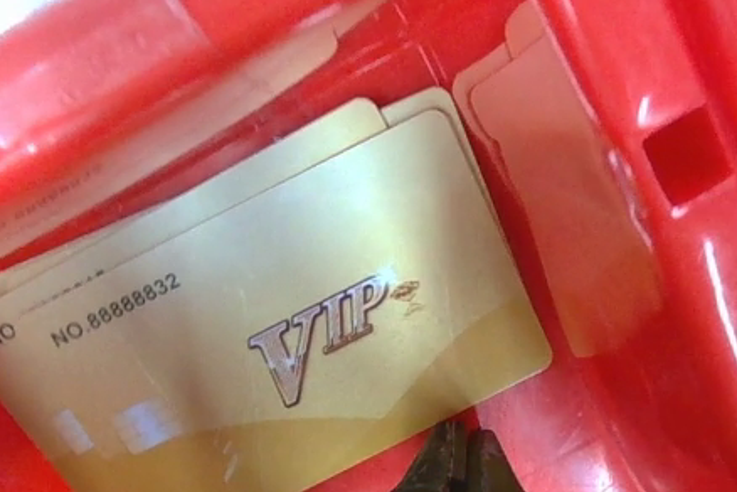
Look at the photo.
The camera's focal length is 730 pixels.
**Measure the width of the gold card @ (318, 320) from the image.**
5.3 cm

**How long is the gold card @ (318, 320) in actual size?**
9.2 cm

